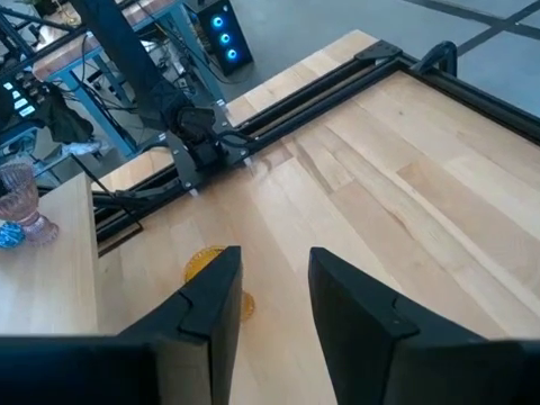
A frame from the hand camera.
> Side offset from my fingertips to the patterned holder at (12, 207), in cm?
Left by 27.3 cm
> Tool tip moves 69 cm along its heading. Still short of the patterned holder at (12, 207) afterwards? (yes/no)
No
